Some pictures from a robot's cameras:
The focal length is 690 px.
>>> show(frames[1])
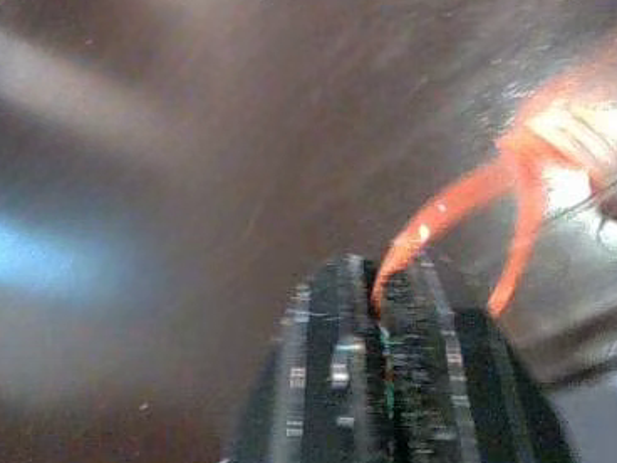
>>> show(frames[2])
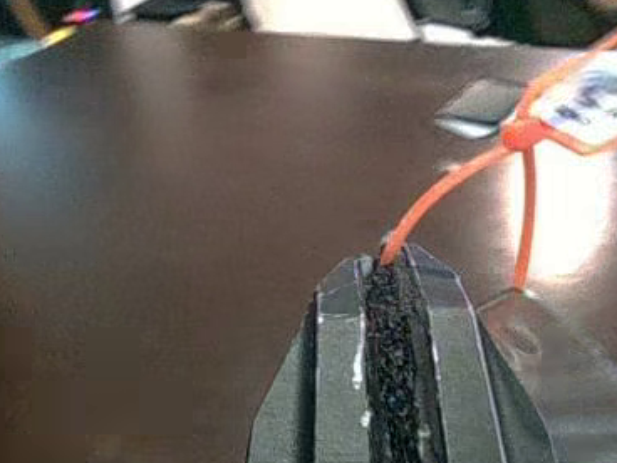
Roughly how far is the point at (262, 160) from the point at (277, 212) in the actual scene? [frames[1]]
It's about 20 mm.
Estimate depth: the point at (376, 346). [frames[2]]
83 mm from the camera.
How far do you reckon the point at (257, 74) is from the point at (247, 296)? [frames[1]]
Just about 72 mm.
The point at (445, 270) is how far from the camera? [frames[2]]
Approximately 98 mm.
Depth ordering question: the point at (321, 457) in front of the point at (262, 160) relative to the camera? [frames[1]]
yes
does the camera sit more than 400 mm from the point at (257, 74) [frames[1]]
no
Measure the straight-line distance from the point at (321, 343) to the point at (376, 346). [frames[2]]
Somewhere around 7 mm.
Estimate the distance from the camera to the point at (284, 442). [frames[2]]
The camera is 73 mm from the point at (284, 442).
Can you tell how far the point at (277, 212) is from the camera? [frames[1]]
Roughly 176 mm from the viewpoint.
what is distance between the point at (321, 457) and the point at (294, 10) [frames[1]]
160 mm
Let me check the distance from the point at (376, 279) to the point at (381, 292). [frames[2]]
Close to 4 mm.
